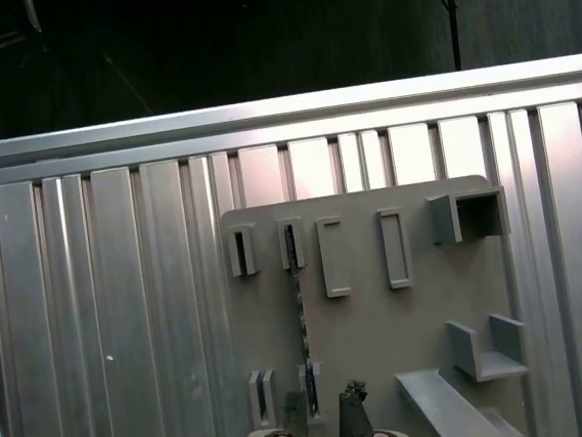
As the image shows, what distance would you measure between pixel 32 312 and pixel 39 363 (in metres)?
0.041

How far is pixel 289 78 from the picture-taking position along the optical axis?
1.168m

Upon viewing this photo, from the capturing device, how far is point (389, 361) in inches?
11.92

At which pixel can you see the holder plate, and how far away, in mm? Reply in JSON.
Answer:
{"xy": [376, 333], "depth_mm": 304}

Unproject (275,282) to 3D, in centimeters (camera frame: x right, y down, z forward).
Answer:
(-1.2, 4.9, 30.8)

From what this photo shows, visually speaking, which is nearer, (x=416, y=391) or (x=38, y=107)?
(x=416, y=391)

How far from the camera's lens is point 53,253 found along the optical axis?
32.0cm

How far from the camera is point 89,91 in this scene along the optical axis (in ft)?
3.856

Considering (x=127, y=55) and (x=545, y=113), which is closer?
(x=545, y=113)

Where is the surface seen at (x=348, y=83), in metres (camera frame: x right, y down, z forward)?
(0.163, -0.383, 1.164)

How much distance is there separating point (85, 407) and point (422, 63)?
3.831ft

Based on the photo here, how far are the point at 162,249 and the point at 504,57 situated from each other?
3.956 ft

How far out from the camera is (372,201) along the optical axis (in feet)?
1.018

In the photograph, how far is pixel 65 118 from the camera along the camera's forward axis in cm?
117.1

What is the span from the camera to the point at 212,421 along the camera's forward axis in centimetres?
30.8

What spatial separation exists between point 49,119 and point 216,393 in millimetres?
1153

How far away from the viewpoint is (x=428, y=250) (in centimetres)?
30.8

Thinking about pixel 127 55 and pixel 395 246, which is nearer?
pixel 395 246
